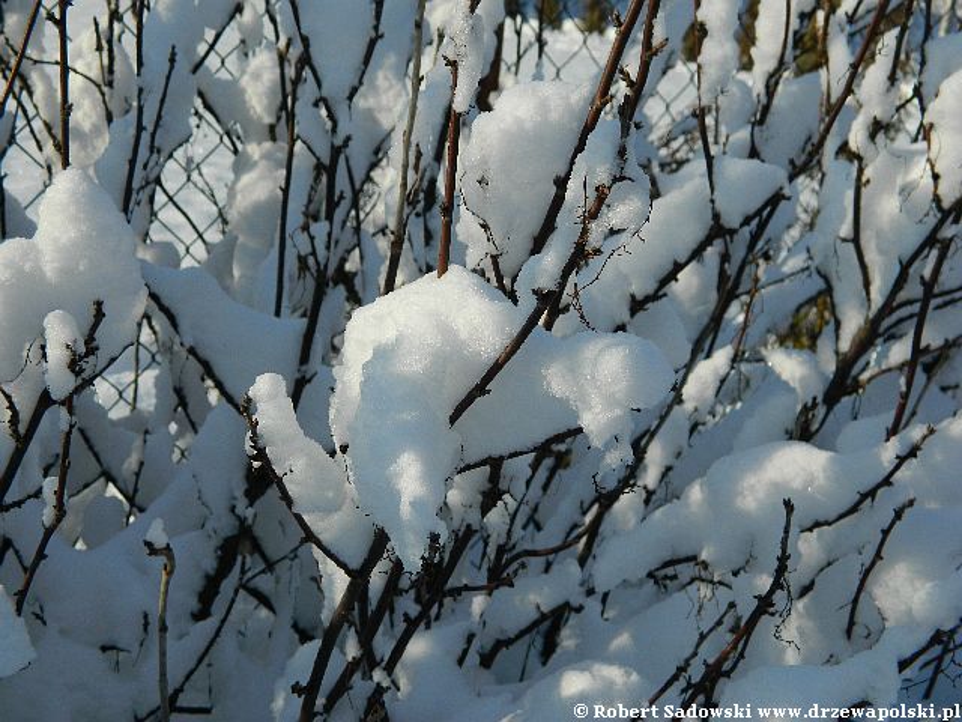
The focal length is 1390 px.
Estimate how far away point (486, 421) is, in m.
0.819
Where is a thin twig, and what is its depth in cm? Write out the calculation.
Pixel: (874, 563)
Edge pixels: (845, 635), (911, 498)
Size in the image = √((911 − 845)² + (635 − 498)²) = 152 px
Real size ≈ 11.9 cm
Depth = focal length × real size / size in the image = 1390 × 11.9 / 152 = 108.8 cm
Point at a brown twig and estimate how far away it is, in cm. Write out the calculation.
Pixel: (286, 190)
Edge pixels: (277, 316), (301, 54)
Size in the image = √((301 − 277)² + (316 − 54)²) = 263 px
Real size ≈ 22.2 cm
Depth = focal length × real size / size in the image = 1390 × 22.2 / 263 = 117.3 cm
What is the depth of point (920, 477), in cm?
125.6
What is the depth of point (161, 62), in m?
1.258
